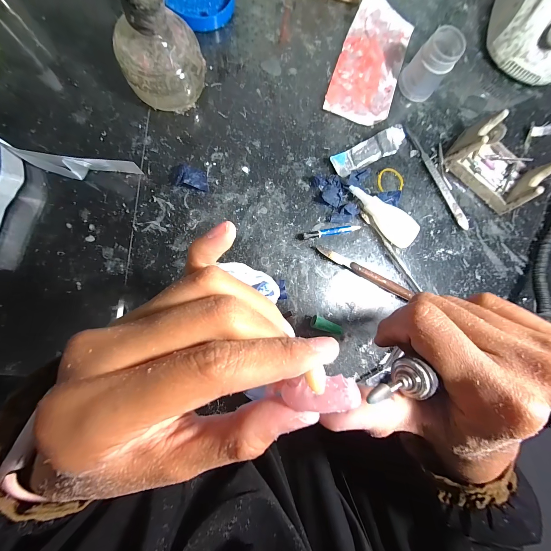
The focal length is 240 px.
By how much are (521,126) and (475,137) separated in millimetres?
112

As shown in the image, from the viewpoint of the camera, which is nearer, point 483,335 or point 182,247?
point 483,335

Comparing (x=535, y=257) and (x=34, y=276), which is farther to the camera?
(x=535, y=257)

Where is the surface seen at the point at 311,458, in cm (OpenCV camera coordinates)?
(3.9, 19.9, 26.0)

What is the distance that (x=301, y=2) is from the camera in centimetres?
28.2

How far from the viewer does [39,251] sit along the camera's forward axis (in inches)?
9.02

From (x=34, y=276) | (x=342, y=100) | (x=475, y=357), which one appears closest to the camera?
(x=475, y=357)

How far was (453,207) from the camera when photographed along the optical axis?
0.28 m

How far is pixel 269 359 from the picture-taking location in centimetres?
7.4

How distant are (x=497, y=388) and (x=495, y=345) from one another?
0.064ft

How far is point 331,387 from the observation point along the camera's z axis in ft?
0.26

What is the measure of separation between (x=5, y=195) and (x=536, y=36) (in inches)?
22.53

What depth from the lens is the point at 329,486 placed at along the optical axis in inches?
9.35

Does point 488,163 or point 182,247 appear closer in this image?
point 182,247

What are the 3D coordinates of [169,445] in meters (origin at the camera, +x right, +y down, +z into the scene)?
(-0.039, 0.062, 0.087)

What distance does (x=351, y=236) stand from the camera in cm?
27.0

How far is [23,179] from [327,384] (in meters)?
0.33

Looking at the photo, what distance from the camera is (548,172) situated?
0.864 ft

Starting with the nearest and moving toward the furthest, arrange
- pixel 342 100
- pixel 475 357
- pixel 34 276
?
1. pixel 475 357
2. pixel 34 276
3. pixel 342 100

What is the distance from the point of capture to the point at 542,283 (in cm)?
27.1

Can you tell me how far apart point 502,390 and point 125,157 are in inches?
12.98

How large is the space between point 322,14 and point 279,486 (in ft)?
1.71

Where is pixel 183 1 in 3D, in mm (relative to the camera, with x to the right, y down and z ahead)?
(-100, -299, 262)
